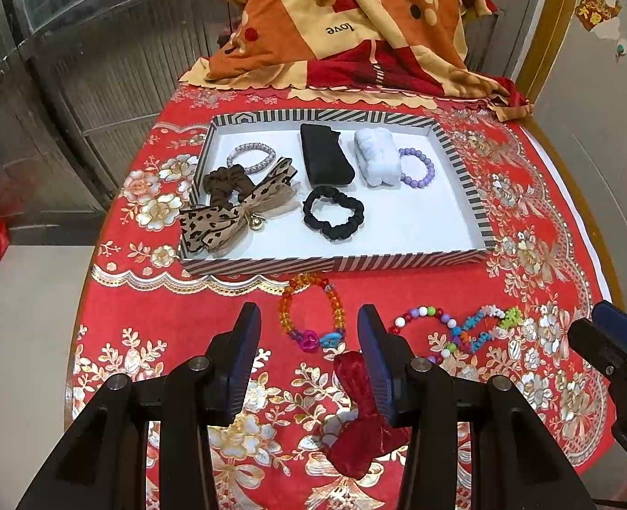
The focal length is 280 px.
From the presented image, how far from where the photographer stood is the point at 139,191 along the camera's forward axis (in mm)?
319

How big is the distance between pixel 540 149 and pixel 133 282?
29.03 inches

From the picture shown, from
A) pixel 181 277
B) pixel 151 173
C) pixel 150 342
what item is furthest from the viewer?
pixel 151 173

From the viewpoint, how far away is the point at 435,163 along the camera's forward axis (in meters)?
0.36

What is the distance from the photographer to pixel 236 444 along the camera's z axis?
0.661 feet

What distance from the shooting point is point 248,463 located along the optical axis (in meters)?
0.19

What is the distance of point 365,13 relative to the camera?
40.5 cm

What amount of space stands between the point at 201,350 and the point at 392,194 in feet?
0.91

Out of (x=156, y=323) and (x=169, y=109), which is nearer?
(x=156, y=323)

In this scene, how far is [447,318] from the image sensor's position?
255 mm

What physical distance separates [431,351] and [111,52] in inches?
41.40

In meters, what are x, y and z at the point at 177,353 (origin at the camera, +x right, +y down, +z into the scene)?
(-0.130, 0.096, 0.237)

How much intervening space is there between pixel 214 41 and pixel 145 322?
74.3 cm

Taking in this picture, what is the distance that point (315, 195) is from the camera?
30.1 cm

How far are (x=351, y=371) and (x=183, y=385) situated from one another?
6.57 inches

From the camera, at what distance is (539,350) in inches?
9.50

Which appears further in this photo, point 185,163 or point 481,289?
point 185,163

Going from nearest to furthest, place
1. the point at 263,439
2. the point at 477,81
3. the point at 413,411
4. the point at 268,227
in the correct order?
the point at 413,411 < the point at 263,439 < the point at 268,227 < the point at 477,81

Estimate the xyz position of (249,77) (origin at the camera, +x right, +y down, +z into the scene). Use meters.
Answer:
(-0.120, -0.334, 0.445)

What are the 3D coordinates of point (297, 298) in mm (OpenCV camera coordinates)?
(-16, 42, 269)

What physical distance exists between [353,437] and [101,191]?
143.5cm

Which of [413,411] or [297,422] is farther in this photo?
[297,422]

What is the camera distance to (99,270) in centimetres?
25.6
